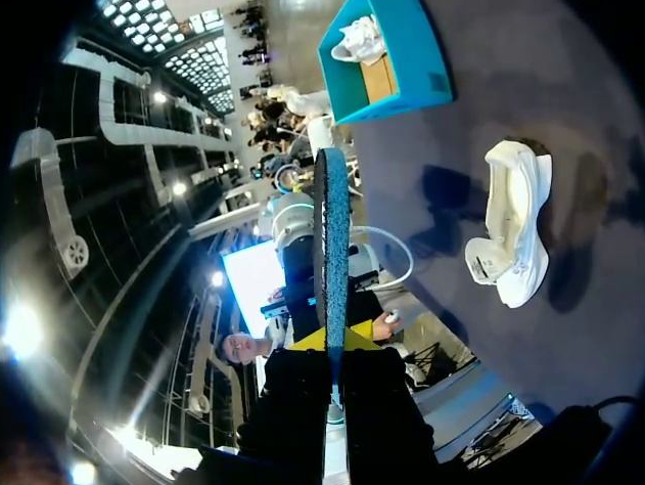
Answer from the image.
Operator: Depth difference? pixel (324, 98) vs. the shoe @ (511, 223).
Robot: 154 cm
